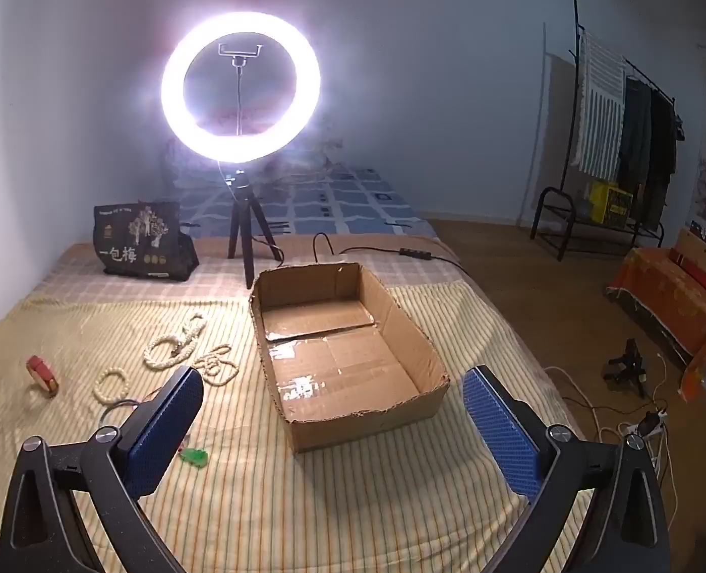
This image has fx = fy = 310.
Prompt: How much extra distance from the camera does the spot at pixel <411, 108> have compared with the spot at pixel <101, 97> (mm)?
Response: That's about 989 mm.

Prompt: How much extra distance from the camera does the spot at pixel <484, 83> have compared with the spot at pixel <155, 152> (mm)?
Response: That's about 480 mm.

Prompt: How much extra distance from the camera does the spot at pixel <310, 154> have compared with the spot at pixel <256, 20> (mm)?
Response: That's about 856 mm.

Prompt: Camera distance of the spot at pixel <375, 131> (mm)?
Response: The spot at pixel <375, 131> sits about 1620 mm away.

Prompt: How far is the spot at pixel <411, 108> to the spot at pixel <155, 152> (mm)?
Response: They're about 1374 mm apart.

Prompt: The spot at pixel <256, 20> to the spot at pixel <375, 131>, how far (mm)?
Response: Estimated: 1404 mm.

